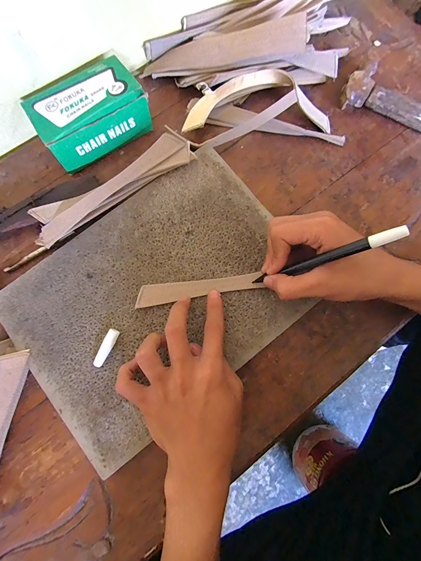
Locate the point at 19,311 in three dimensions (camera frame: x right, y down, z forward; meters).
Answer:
(-0.195, 0.031, 0.274)

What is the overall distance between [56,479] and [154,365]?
156 millimetres

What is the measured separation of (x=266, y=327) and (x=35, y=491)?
0.268 meters

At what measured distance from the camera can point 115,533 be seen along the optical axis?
0.250m

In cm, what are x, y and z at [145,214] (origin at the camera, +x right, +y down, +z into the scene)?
(-7.3, -7.4, 29.9)

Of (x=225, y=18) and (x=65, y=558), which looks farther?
(x=225, y=18)

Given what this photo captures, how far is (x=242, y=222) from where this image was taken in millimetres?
298

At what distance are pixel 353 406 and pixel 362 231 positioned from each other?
20.64 inches

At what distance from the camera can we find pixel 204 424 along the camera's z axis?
218 millimetres

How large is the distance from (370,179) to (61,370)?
0.407 meters

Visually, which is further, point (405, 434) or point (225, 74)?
point (405, 434)

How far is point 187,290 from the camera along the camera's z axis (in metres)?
0.278

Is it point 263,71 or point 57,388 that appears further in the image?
point 263,71

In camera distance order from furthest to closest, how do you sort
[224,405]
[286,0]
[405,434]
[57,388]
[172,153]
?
1. [405,434]
2. [286,0]
3. [172,153]
4. [57,388]
5. [224,405]

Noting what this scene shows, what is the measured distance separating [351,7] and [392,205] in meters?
0.312

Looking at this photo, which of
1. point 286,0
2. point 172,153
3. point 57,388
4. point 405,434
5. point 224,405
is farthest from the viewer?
point 405,434

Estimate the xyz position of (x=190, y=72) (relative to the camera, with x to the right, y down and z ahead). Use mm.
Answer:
(-25, -260, 335)

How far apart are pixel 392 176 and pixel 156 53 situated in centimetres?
34.0

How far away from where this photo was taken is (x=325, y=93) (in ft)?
1.171

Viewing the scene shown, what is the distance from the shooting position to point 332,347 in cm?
28.7

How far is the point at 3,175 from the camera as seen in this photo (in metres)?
0.328

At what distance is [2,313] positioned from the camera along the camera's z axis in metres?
0.273

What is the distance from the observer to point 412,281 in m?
0.226
